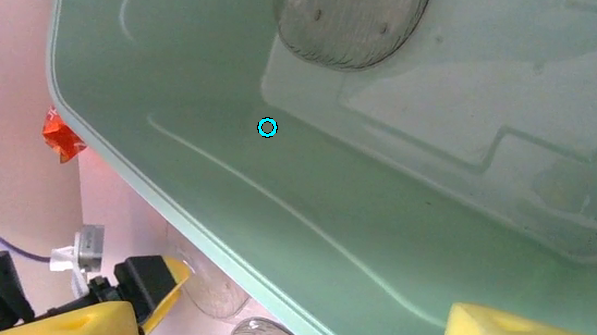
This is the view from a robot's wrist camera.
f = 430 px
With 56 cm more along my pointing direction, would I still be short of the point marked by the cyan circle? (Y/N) N
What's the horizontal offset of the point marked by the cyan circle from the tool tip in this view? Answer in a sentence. For the fingers to line up with the point marked by the cyan circle, the hand should shift 1.8 cm left.
